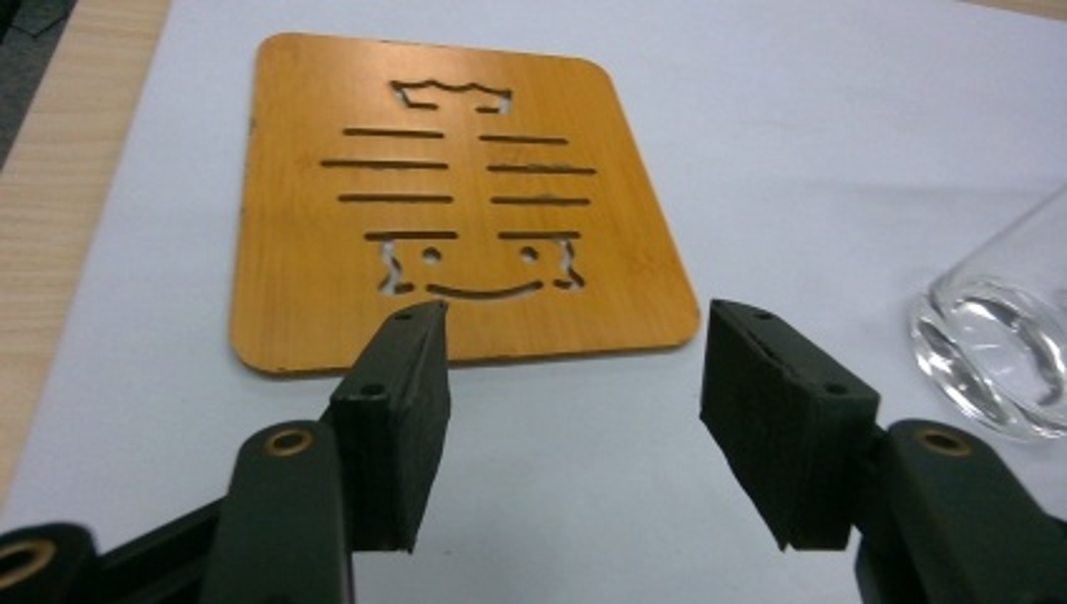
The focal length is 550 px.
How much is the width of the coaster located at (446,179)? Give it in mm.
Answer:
138 millimeters.
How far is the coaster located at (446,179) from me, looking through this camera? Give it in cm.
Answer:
18.6 centimeters.
